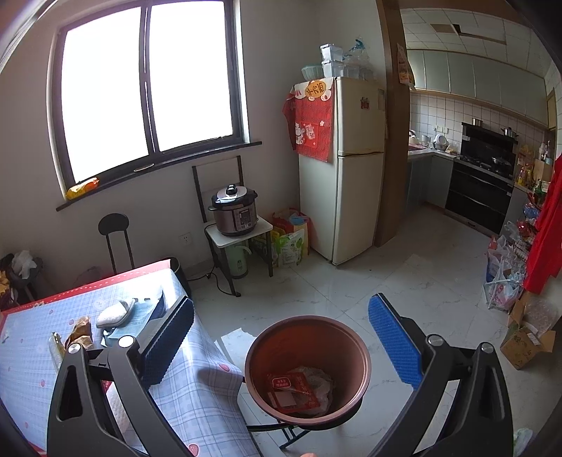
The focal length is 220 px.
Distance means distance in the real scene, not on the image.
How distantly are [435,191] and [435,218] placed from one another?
42.1 cm

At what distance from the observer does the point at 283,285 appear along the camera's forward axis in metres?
1.543

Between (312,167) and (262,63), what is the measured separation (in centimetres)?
92.1

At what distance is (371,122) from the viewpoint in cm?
121.7

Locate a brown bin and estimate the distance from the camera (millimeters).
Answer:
[308,366], 531 millimeters

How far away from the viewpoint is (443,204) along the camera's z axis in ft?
7.584

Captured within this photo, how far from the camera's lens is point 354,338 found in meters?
0.416

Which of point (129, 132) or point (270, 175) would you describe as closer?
point (129, 132)

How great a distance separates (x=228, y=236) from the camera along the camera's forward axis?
134.1 cm

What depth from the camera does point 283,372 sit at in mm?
499

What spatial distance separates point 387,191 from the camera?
62.48 inches

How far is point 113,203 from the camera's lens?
110.6 cm

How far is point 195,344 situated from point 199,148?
4.690 ft

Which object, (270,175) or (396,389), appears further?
(270,175)

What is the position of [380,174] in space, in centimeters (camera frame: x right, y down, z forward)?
(78.0, -45.7, 149.6)

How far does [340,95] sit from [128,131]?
1399 millimetres

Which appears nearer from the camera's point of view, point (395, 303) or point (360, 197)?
point (395, 303)

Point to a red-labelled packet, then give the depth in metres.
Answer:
(292, 388), 0.456 metres

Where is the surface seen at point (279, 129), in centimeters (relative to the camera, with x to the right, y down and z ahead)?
(0.0, -82.8, 157.4)
